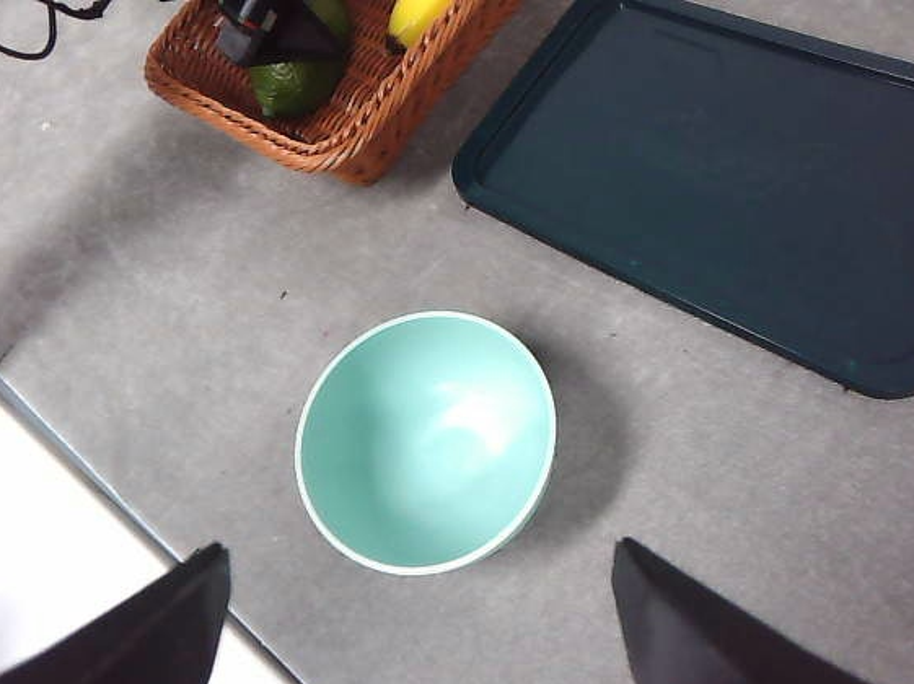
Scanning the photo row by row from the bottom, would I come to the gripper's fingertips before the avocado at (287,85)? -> Yes.
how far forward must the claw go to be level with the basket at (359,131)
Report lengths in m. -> Around 0.306 m.
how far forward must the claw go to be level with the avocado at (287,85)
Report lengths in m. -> Around 0.380 m.
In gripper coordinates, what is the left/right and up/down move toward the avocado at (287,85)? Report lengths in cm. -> Left by 8.1 cm, then up by 8.2 cm.
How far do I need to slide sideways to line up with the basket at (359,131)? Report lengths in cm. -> Left by 3.2 cm.
